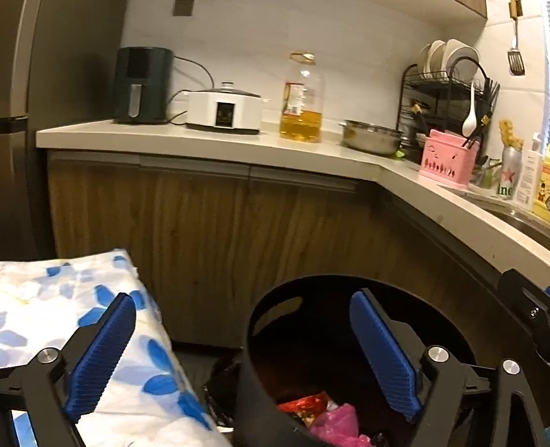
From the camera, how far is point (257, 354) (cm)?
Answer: 30.1 cm
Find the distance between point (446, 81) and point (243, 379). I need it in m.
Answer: 1.158 m
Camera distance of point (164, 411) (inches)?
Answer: 8.2 in
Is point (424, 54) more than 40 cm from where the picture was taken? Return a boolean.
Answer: true
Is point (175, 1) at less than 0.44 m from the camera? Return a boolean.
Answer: false
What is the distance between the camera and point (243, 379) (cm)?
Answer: 20.1 cm
